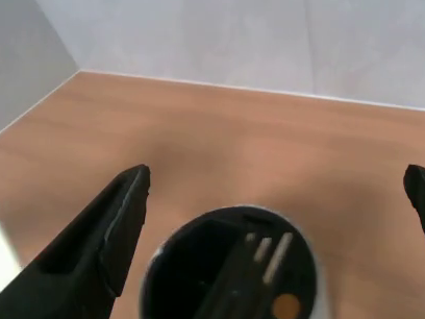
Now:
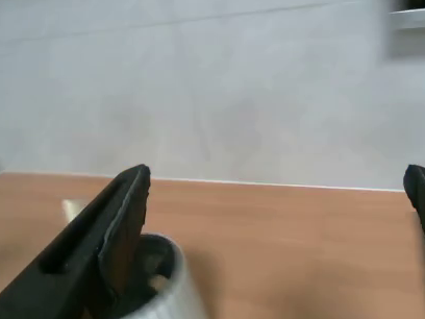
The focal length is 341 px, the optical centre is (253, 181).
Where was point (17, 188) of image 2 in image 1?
[96, 93]
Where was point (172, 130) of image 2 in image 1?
[274, 28]
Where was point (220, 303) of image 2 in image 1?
[342, 282]
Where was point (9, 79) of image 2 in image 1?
out of view
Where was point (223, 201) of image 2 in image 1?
[338, 130]
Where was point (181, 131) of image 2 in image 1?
[287, 30]
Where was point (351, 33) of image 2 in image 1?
out of view
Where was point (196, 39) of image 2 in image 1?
out of view
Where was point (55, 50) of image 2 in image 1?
out of view
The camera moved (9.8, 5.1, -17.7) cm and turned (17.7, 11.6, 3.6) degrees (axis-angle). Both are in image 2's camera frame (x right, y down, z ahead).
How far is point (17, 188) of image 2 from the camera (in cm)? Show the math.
Match in image 1: (96, 93)
Lens distortion: small
Without the rotation = (96, 93) rotated by (-17.7, -11.6, -3.6) degrees = (6, 210)
Disparity in y = 210 - 188 = 22 px
Pixels from centre = 210 - 181 = 29 px
Depth = (focal length · move down - pixels from centre · move ahead) / disparity = (341 · 5.1 - 29 · (-17.7)) / 22 = (1739.1 - (-513.3)) / 22 = 2252.4 / 22 = 102.4 cm
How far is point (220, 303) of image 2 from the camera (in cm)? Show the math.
Match in image 1: (342, 282)
Lens distortion: small
Without the rotation = (342, 282) rotated by (-17.7, -11.6, -3.6) degrees = (289, 402)
Disparity in y = 402 - 303 = 99 px
Pixels from centre = 402 - 181 = 221 px
Depth = (focal length · move down - pixels from centre · move ahead) / disparity = (341 · 5.1 - 221 · (-17.7)) / 99 = (1739.1 - (-3911.7)) / 99 = 5650.8 / 99 = 57.1 cm
